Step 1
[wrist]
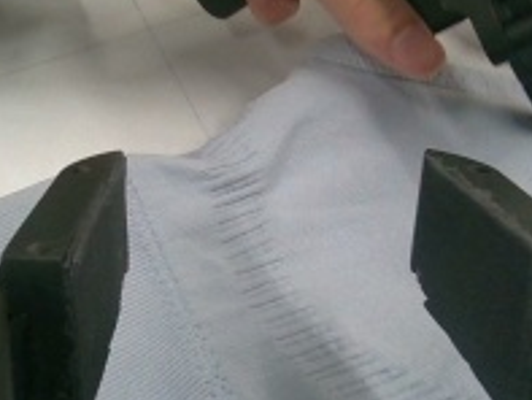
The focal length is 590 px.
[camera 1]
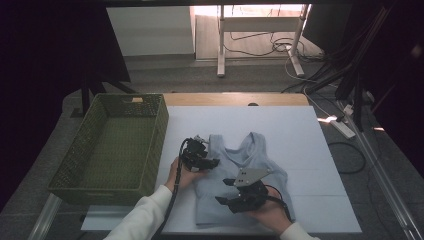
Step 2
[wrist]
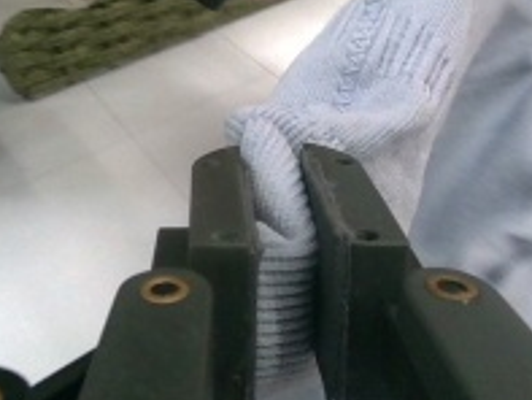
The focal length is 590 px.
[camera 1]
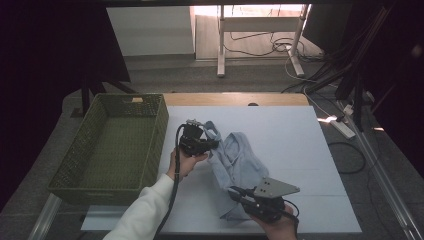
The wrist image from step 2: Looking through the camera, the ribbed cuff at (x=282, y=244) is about 9.1 cm away.
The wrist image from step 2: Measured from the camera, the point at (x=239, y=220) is 8.1 cm away.
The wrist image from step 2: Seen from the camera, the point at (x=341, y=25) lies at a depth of 12.1 cm.
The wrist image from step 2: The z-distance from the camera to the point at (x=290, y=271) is 9.0 cm.
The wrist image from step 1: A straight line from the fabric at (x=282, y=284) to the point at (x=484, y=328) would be 10.9 cm long.
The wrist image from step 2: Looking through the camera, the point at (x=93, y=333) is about 22.9 cm away.
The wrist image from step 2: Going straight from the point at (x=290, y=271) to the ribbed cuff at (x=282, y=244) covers 0.4 cm.
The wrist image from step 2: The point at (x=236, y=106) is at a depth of 32.3 cm.
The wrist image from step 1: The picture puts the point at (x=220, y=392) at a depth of 17.4 cm.
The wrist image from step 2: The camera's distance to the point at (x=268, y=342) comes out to 8.9 cm.
